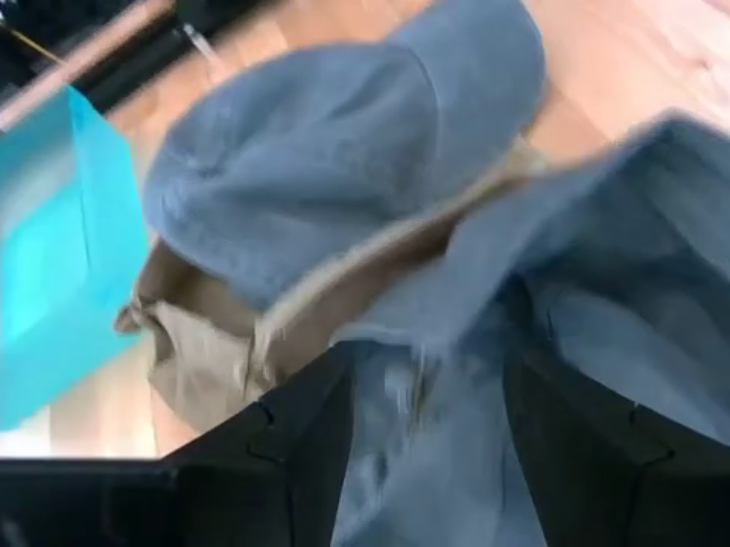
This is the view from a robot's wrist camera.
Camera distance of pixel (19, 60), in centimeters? about 195.9 cm
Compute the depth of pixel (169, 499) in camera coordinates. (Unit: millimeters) about 36 mm
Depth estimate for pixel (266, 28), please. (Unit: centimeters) about 48.1 cm
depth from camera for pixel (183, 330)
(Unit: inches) about 10.5 in
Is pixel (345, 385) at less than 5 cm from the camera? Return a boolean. false
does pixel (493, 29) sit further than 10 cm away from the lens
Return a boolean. true
